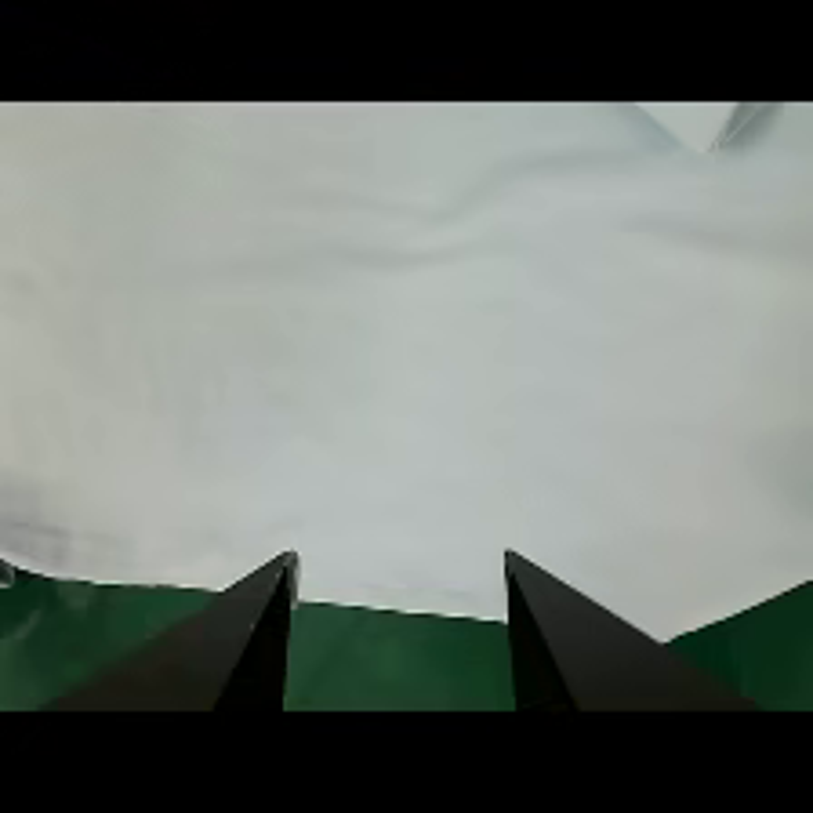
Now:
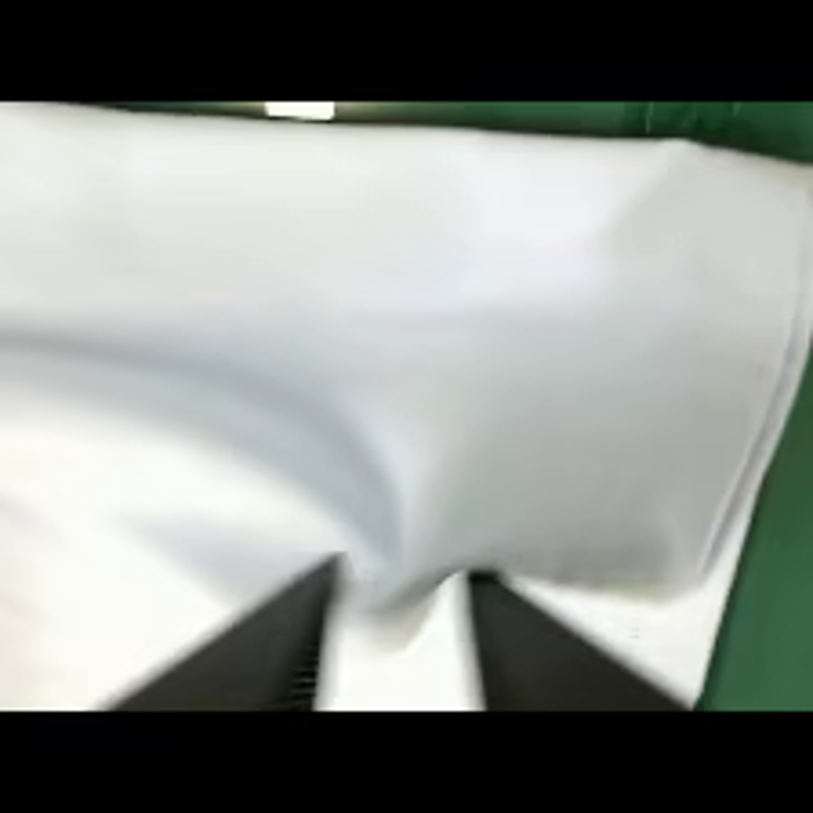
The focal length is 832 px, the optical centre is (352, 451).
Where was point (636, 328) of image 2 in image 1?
out of view
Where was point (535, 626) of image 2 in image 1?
on the gripper
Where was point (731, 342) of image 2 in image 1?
out of view
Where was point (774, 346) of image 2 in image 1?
out of view
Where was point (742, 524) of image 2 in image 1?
out of view
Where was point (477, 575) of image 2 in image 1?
on the gripper
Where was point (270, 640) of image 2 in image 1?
on the gripper
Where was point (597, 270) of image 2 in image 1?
out of view
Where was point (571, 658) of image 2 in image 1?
on the gripper
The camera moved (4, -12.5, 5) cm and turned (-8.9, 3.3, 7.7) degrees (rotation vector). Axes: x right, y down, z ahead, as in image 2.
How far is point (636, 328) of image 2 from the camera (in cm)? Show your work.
In image 1: out of view, so can't triangulate
Depth by eye ≈ 20.2 cm
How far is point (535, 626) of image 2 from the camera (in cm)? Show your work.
In image 1: it moves with the camera, so can't triangulate
Depth by eye ≈ 12.8 cm
